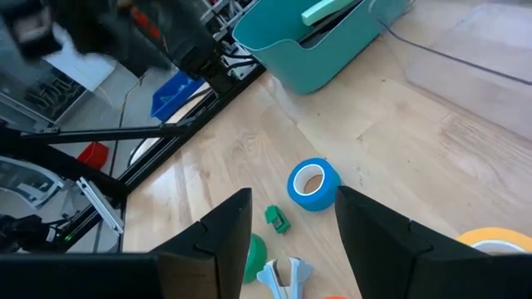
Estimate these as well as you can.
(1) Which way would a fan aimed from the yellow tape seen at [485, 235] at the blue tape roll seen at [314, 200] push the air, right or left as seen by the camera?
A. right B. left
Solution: B.
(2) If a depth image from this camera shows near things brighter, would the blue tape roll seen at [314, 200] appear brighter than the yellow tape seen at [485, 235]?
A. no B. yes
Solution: A.
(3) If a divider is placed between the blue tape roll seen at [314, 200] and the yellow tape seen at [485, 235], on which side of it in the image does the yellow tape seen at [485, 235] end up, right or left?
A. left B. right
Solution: B.
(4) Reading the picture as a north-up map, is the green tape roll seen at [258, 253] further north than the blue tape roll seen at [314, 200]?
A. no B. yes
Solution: A.
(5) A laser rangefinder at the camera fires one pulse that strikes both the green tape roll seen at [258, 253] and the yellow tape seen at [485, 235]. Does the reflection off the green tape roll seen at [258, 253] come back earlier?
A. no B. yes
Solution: A.
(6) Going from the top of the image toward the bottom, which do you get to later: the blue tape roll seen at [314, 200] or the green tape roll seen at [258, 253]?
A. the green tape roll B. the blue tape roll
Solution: A.
